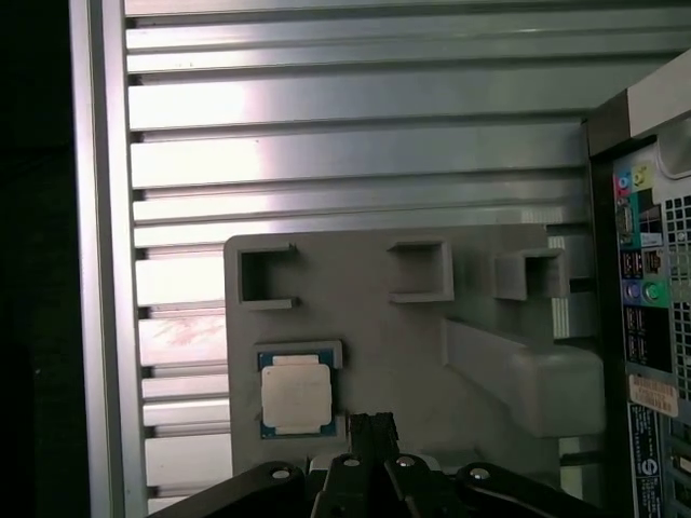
Q1. Is distance camera to the spot at <249, 406> smaller than 700 millimeters?
A1. yep

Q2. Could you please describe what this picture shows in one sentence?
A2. A robot gripper is positioned over a grey fixture holding a processor chip, on a ridged metal surface with a desktop computer's rear panel at the right.

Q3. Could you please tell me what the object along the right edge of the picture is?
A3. It is a desktop computer, with its coloured rear ports showing.

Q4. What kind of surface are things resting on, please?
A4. A ridged, silvery metal surface.

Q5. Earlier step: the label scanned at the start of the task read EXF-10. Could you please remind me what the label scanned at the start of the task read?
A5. EXF-10

